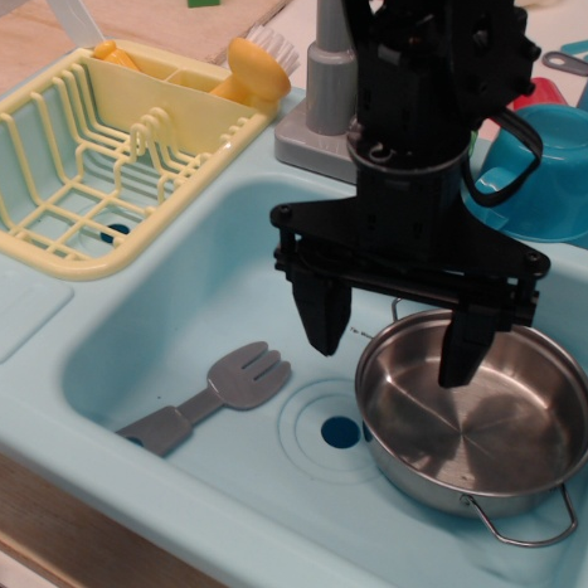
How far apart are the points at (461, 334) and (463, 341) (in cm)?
0.4
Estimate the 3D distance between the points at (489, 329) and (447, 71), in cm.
10.0
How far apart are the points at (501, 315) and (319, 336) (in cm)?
7.5
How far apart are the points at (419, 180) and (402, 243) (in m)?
0.035
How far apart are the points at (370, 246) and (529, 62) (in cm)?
8.0
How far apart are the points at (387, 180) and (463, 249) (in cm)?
4.3
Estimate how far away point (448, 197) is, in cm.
26.8
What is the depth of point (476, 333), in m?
0.279
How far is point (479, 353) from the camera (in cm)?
28.6
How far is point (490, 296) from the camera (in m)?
0.275
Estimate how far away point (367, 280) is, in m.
0.297
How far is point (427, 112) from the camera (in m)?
0.225
